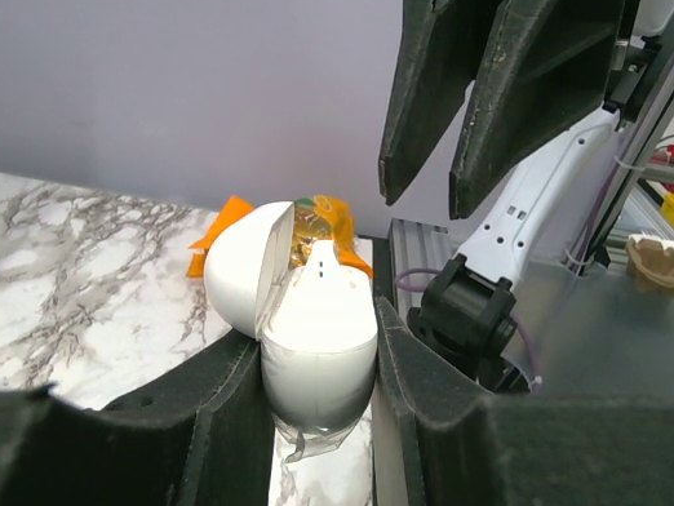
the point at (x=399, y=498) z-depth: 67 millimetres
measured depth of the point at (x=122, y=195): 738 millimetres
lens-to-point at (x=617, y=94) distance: 443 millimetres
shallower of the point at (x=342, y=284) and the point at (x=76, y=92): The point at (x=342, y=284)
